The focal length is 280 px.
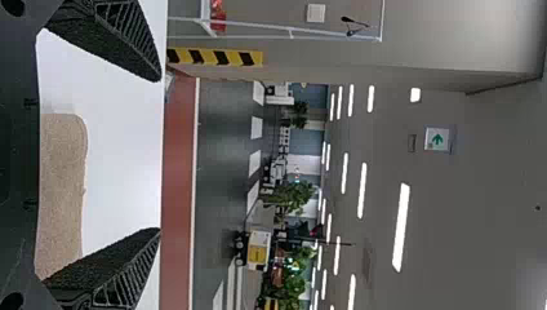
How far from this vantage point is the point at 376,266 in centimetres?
506.7

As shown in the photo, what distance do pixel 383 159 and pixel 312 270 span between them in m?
7.819

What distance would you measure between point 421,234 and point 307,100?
7.800 metres

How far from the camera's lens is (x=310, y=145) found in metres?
10.662

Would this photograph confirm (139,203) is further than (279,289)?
No

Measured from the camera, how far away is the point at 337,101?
366.56 inches

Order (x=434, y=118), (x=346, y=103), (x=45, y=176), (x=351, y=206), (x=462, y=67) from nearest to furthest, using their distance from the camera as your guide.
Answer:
(x=45, y=176) → (x=462, y=67) → (x=434, y=118) → (x=351, y=206) → (x=346, y=103)

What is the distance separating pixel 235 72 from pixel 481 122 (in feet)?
7.232

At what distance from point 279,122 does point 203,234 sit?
772.4 cm

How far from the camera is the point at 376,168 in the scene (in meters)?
5.488

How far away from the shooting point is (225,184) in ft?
15.064

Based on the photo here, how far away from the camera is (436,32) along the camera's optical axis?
1.887 m

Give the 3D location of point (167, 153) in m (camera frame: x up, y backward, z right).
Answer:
(0.007, -2.529, -0.966)

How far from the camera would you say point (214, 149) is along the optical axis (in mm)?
3940

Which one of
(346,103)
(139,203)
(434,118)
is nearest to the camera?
(139,203)

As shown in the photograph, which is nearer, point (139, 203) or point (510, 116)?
point (139, 203)

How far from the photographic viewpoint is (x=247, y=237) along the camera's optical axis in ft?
19.016

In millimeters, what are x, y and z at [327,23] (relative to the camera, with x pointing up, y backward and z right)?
(909, -1946, 373)

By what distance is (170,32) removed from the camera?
2.025 metres

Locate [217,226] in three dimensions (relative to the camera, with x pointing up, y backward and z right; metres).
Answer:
(-1.117, -4.284, -0.863)

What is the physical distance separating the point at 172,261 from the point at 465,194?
9.624 ft

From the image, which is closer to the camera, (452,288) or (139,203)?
(139,203)

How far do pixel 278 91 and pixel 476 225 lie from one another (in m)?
7.272
